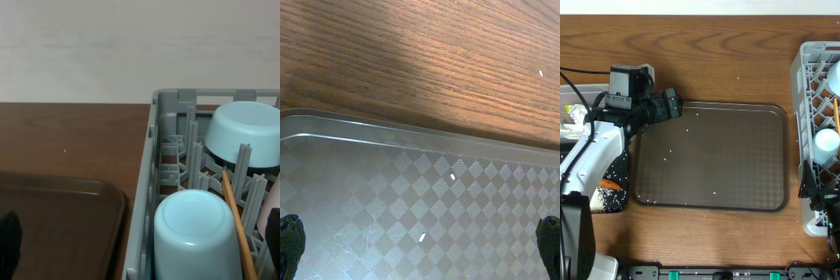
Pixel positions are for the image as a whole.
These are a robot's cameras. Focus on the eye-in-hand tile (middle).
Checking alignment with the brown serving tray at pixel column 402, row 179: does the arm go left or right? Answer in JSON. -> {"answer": "left"}
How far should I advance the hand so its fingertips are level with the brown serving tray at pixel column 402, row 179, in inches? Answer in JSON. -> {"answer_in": 3.7}
